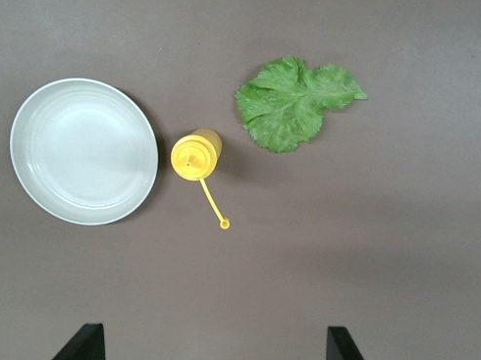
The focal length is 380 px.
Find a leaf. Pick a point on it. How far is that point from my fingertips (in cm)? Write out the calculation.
Where the fingertips would meet: pixel (218, 335), depth ≈ 16.4 cm
Leaf: pixel (282, 104), depth ≈ 50.7 cm
Forward = object depth - fingertip depth = 50.7 - 16.4 = 34.3 cm
Right of the fingertips ≈ 6.2 cm
Down from the fingertips ≈ -18.3 cm
Total distance = √(forward² + right² + down²) = √(34.3² + 6.2² + (-18.3)²) = 39.4 cm
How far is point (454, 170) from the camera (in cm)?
53.7
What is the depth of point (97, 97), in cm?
50.1
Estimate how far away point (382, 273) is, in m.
0.575
